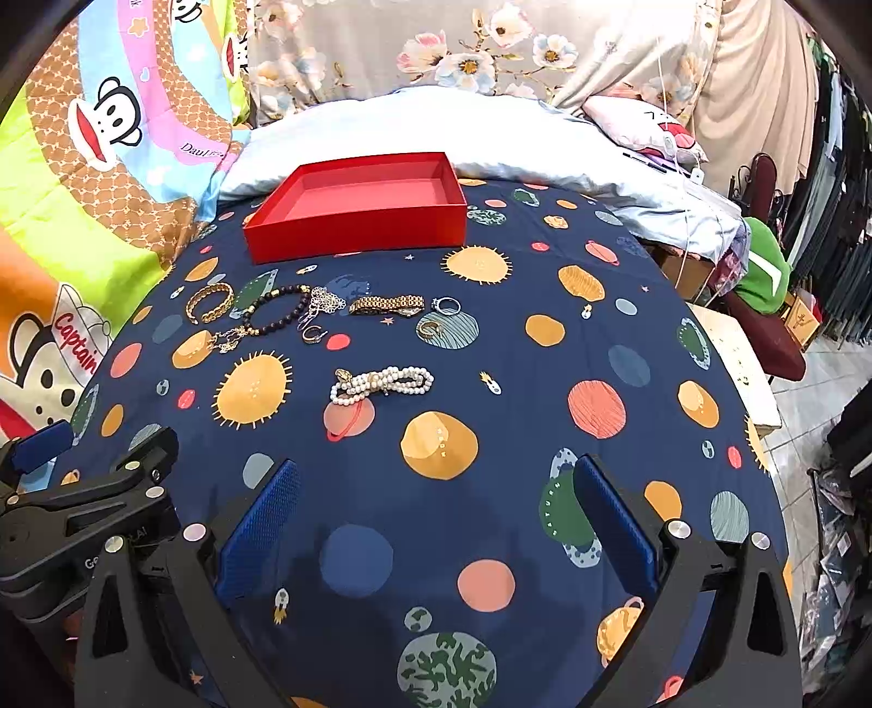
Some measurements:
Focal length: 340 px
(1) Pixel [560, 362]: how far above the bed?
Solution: 0.000 m
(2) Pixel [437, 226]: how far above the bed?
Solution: 0.028 m
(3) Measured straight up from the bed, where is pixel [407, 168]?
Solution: 0.023 m
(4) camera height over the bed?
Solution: 0.189 m
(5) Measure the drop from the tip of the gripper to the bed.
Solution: 0.066 m
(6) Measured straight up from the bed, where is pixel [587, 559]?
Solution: 0.000 m
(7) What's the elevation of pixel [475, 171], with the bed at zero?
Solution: 0.015 m
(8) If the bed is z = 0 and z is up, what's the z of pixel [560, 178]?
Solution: 0.016 m
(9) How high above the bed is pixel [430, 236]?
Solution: 0.016 m
